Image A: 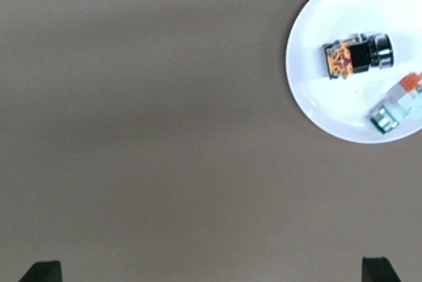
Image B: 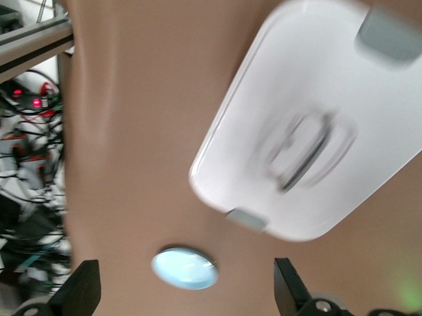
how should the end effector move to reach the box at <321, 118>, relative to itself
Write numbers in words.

Right fifteen centimetres; up eight centimetres; forward twenty centimetres

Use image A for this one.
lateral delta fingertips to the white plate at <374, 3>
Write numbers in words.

Right fifteen centimetres

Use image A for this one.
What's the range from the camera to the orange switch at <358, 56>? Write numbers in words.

Fifty-one centimetres

